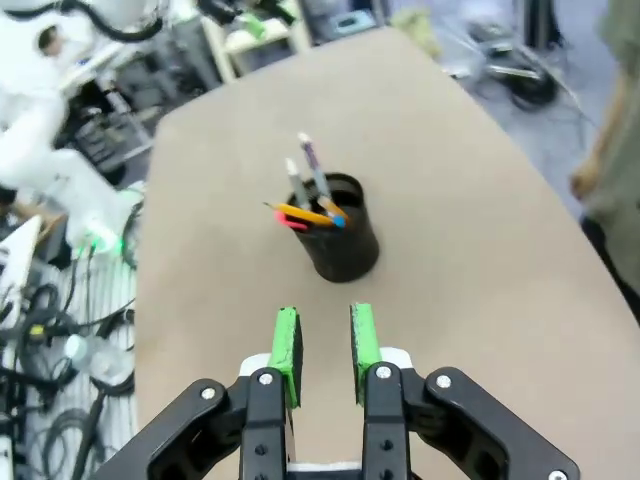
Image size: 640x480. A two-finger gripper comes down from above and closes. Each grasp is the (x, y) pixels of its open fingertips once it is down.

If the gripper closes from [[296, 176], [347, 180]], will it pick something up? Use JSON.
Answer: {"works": true}

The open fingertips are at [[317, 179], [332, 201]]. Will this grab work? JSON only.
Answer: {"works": false, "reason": "too_narrow"}

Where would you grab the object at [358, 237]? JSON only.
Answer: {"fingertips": [[307, 196], [375, 198]]}

